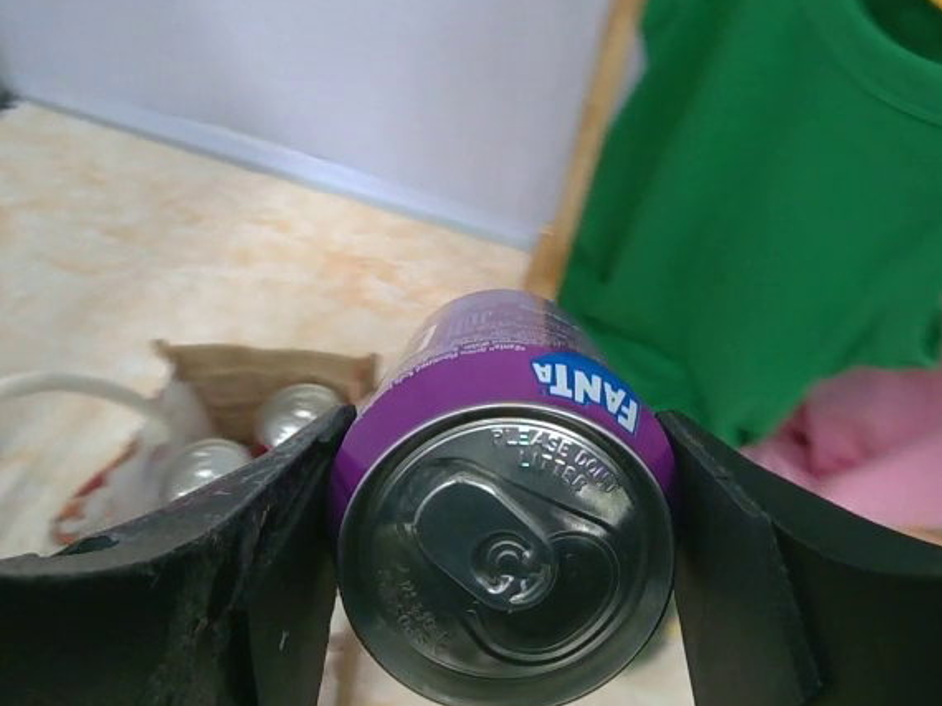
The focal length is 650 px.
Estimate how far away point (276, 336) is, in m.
0.59
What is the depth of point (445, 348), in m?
0.12
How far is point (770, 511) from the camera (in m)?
0.09
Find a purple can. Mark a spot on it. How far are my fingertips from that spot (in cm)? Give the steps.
Where the fingertips would meet: pixel (512, 419), depth ≈ 14.9 cm
Purple can: pixel (501, 481), depth ≈ 10.1 cm
Forward = object depth - fingertip depth = 10.1 - 14.9 = -4.8 cm
Right of the fingertips ≈ -0.1 cm
Down from the fingertips ≈ 0.3 cm
Total distance = √(forward² + right² + down²) = √((-4.8)² + (-0.1)² + 0.3²) = 4.8 cm
